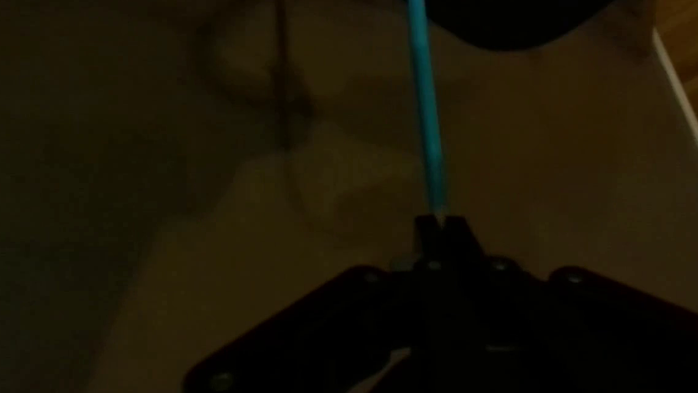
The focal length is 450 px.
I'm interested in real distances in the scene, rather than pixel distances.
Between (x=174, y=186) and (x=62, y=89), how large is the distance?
0.073m

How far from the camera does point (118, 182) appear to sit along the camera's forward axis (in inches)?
9.10

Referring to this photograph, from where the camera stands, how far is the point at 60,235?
0.209 metres

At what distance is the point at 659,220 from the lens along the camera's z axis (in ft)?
1.986

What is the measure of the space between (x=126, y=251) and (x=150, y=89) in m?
0.096

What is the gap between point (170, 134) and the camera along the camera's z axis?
25.5 cm

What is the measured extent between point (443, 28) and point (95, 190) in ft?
1.192

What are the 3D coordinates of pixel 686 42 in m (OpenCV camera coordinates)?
(0.872, -0.398, 1.152)

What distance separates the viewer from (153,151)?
247 millimetres

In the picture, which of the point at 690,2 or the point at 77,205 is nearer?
the point at 77,205

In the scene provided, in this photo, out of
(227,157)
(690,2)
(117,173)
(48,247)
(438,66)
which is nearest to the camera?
(48,247)

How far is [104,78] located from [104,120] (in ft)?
0.085

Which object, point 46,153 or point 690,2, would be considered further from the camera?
point 690,2

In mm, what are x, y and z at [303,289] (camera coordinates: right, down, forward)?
(-27, 54, 262)

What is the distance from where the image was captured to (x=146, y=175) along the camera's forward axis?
0.786ft

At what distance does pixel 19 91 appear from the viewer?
22.2 centimetres

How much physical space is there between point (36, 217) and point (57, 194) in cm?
1.3

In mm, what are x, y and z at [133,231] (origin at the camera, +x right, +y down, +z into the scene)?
(-108, 17, 226)

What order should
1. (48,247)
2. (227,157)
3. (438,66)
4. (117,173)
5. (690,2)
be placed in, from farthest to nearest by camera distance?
(690,2)
(438,66)
(227,157)
(117,173)
(48,247)

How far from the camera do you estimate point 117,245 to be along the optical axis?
0.722ft

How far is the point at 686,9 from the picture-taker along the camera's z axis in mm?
1102

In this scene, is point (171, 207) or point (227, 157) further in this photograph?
point (227, 157)

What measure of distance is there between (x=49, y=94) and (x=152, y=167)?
59 millimetres
